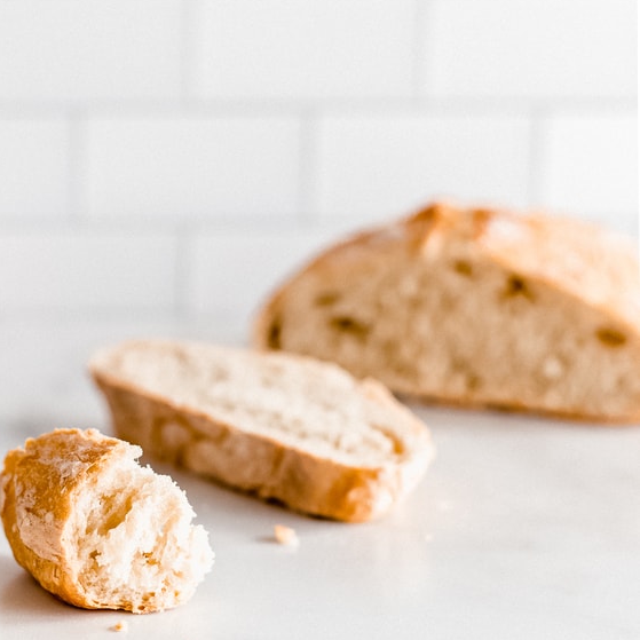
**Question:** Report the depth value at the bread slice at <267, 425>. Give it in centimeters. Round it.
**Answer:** 75 cm

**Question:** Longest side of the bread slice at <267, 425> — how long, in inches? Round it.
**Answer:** 6 in

